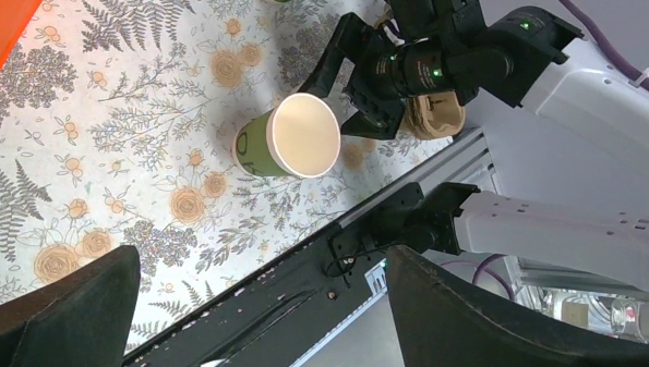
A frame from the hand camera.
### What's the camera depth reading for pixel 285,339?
0.576 meters

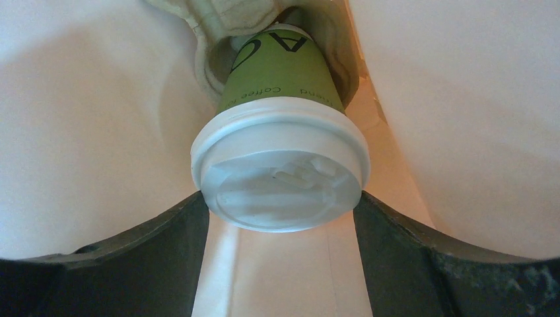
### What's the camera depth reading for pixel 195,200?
0.127 meters

